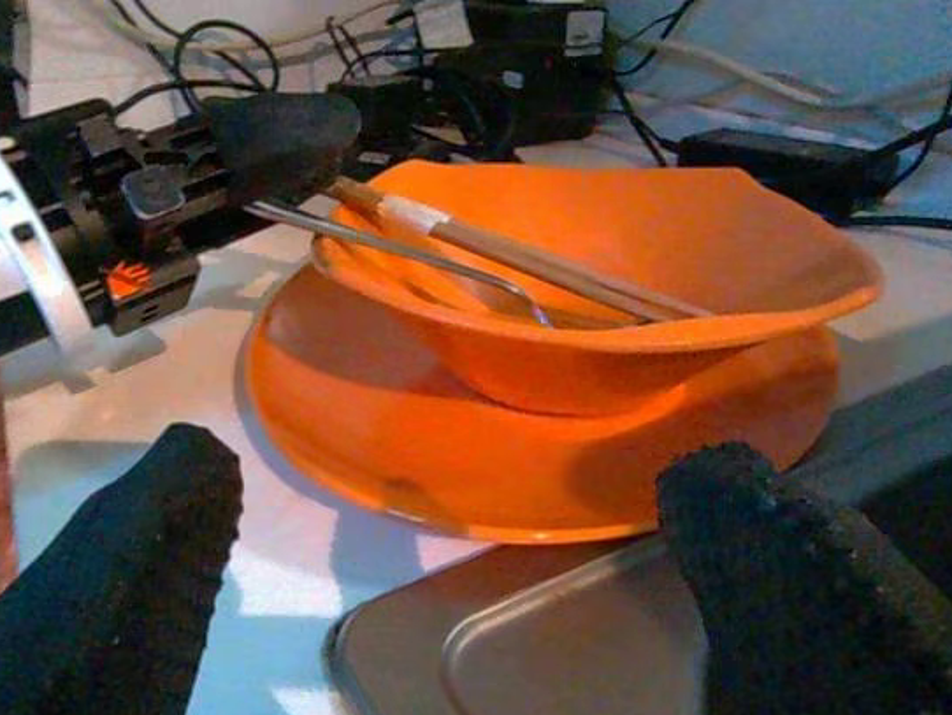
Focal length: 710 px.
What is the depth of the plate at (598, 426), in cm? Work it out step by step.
True span ≈ 18.6 cm
Edge pixels: (247, 386), (805, 451)
Span in the image = √((805 - 247)² + (451 - 386)²) = 562 px
Distance = focal length × true span / span in the image = 710 × 18.6 / 562 = 23.5 cm
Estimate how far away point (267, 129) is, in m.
0.218
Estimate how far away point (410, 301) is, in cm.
19.5
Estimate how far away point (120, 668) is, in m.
0.066
